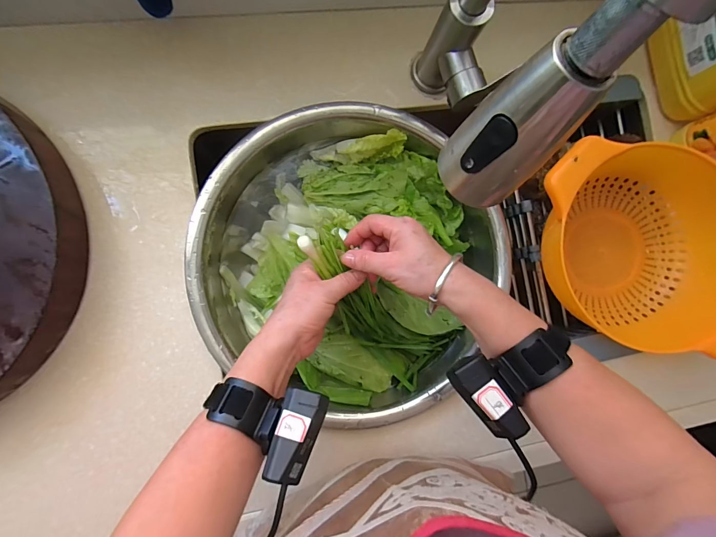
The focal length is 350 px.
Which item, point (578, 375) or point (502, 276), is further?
point (502, 276)

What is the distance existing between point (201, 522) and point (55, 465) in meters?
0.246

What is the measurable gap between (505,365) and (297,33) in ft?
1.417

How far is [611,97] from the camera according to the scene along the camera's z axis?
500 mm

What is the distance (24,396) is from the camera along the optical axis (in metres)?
0.367

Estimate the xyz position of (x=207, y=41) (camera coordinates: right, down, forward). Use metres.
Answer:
(-0.174, -0.263, 0.405)

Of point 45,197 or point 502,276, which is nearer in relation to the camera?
point 45,197

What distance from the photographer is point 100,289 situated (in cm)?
37.8

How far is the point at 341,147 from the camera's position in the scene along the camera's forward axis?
0.440 meters

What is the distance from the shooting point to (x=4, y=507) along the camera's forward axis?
354 mm

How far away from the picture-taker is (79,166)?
380 millimetres

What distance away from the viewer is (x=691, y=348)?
0.393 meters

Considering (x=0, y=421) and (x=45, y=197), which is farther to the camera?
(x=0, y=421)

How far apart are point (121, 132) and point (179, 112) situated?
67 mm

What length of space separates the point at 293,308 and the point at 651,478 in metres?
0.295

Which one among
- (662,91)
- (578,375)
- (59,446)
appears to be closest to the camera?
(578,375)

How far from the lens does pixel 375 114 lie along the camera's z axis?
16.21 inches

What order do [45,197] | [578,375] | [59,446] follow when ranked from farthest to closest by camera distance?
[59,446] → [45,197] → [578,375]

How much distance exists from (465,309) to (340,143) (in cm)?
26.7

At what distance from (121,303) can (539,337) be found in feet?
1.352

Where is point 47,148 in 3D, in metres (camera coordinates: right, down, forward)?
(-0.319, -0.123, 0.360)

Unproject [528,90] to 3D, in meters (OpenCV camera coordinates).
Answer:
(0.076, -0.080, 0.157)

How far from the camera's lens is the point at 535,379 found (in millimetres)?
276
